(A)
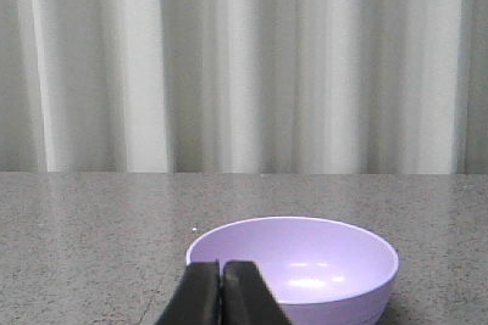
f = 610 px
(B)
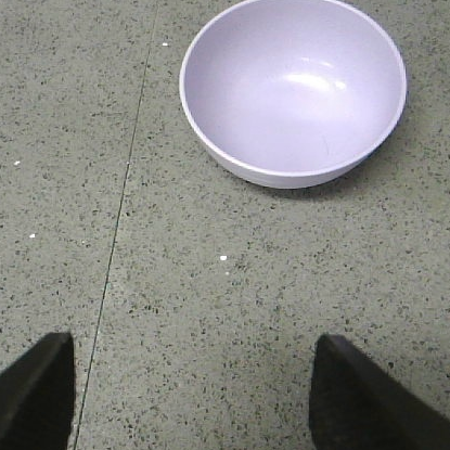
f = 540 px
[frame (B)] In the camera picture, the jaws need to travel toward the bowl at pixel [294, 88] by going up.
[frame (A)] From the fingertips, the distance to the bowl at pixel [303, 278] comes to 0.331 meters.
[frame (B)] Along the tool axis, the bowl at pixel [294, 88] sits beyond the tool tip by 0.288 meters.
